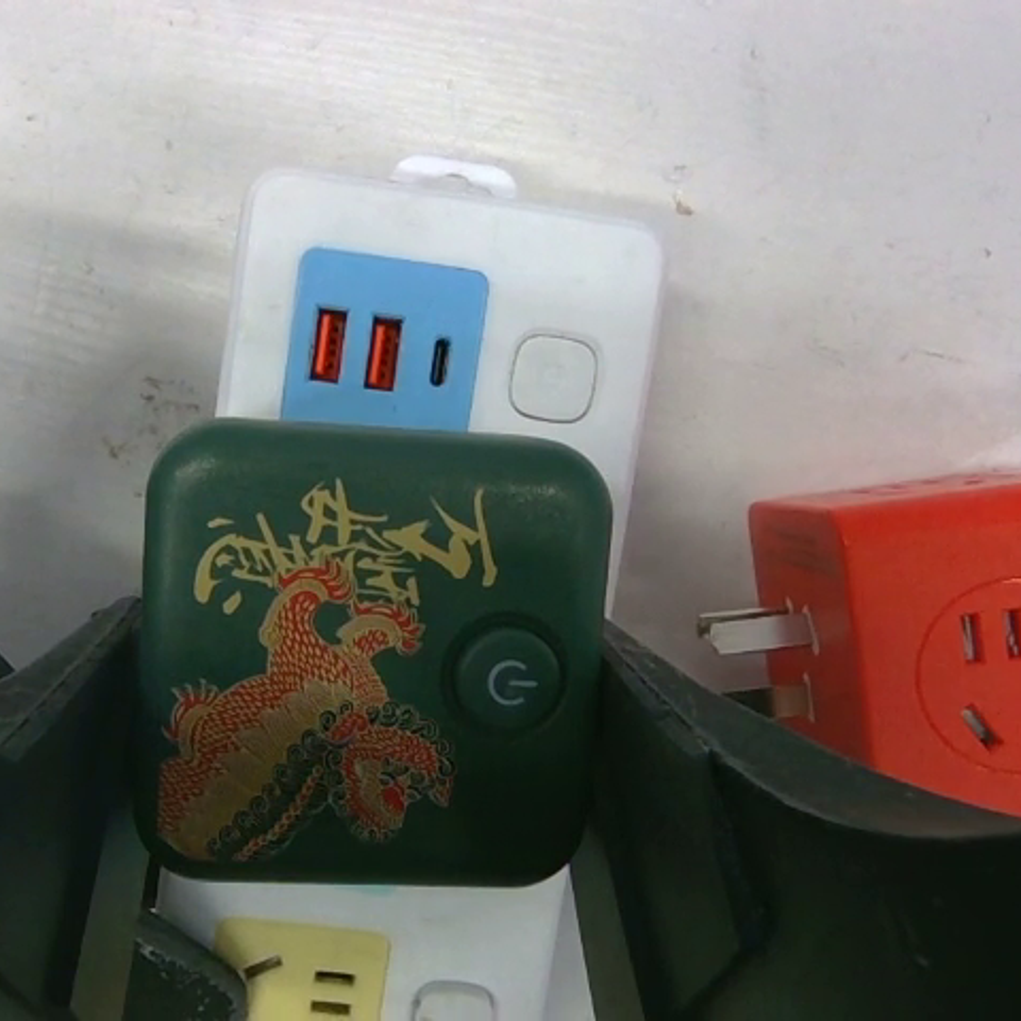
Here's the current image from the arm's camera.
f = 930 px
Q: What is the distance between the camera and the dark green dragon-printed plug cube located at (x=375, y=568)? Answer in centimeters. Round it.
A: 11 cm.
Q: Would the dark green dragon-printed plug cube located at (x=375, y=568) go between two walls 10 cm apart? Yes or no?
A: yes
